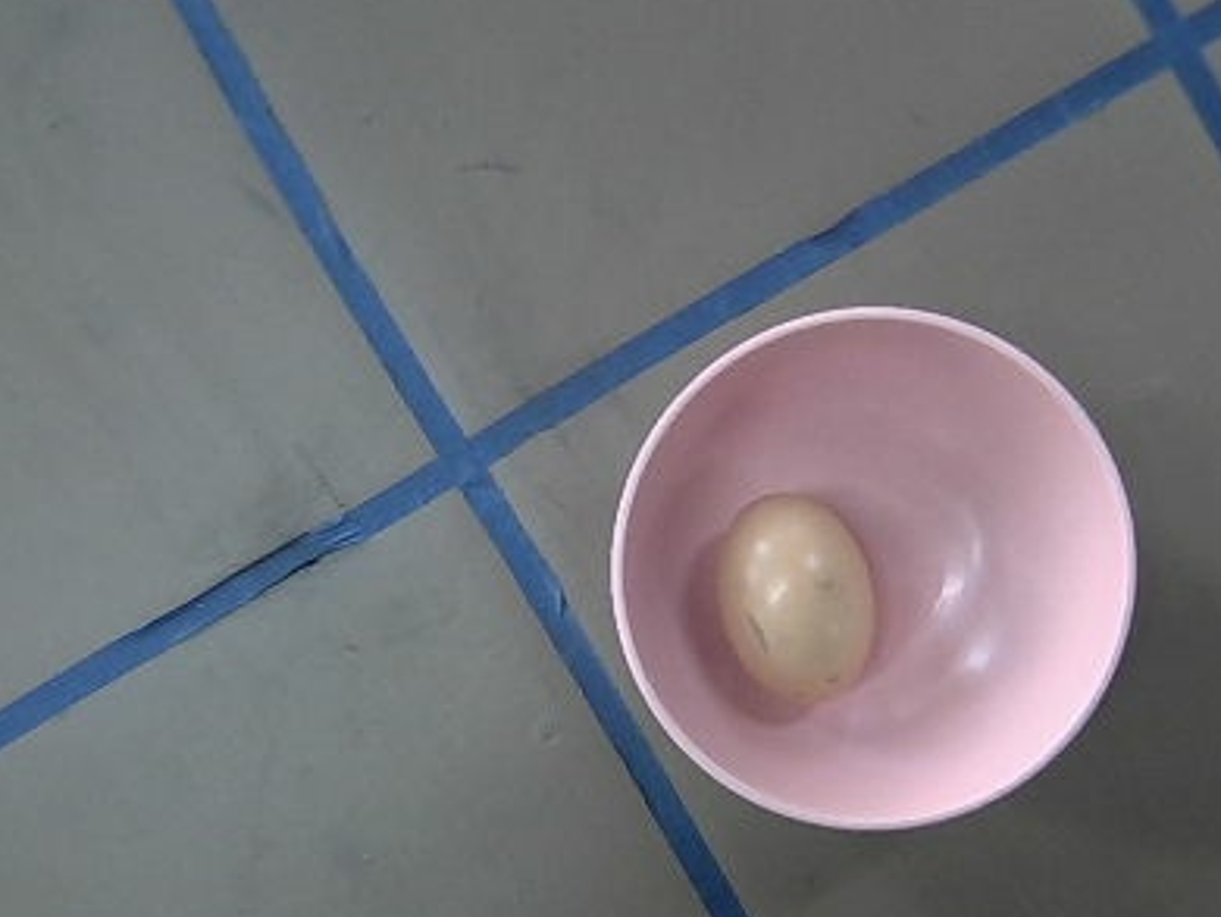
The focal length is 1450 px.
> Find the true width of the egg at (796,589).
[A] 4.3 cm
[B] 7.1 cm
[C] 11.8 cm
A
